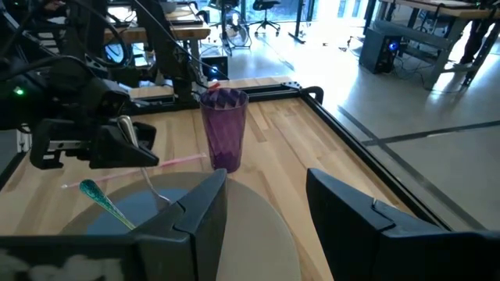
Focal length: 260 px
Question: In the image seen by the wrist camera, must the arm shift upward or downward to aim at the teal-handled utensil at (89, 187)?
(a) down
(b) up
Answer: a

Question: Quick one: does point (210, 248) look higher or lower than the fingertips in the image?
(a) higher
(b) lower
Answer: b

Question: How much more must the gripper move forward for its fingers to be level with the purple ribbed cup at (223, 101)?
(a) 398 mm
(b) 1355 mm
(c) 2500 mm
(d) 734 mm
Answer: a

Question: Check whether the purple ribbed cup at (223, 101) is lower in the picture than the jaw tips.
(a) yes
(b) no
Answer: b

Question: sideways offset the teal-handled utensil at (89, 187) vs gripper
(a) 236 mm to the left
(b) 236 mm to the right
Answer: a

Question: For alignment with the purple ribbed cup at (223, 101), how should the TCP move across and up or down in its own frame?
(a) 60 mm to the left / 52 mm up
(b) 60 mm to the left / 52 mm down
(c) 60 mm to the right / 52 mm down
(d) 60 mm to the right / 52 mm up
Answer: b

